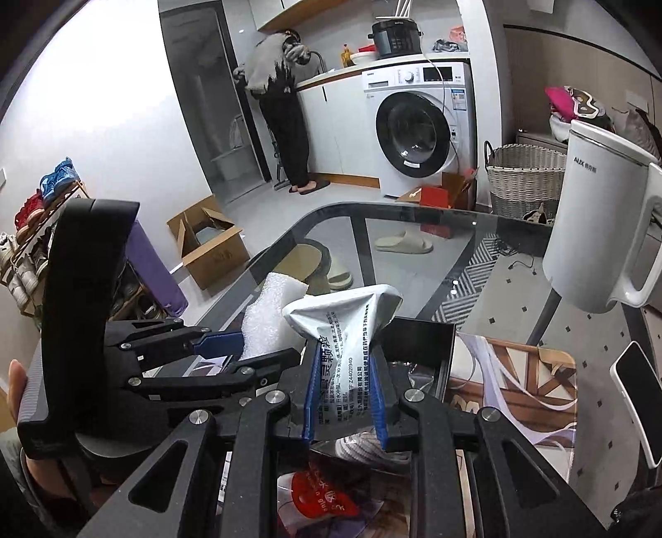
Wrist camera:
Operator: is the crumpled silver-white packet located at [344, 331] more distant from the lens than pixel [288, 203]
Robot: nope
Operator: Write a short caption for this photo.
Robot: A black gripper holds a printed packet over a glass table while a person stands at a kitchen counter in the background.
Operator: What's the spatial distance between pixel [323, 100] and the crumpled silver-white packet located at [344, 331]? Round it.
Robot: Taking depth into account, pixel [323, 100] and the crumpled silver-white packet located at [344, 331] are 188 cm apart.
Operator: What's the distance to pixel [323, 100] from the camera position? Round it.
Robot: The distance from the camera to pixel [323, 100] is 144 cm.
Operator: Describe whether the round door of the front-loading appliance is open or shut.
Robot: The round door is shut.
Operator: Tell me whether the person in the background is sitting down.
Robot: No, they are standing.
Operator: I want to know how far pixel [401, 390] is from the camera. Round it.
Robot: In this image, the depth of pixel [401, 390] is roughly 8 cm.
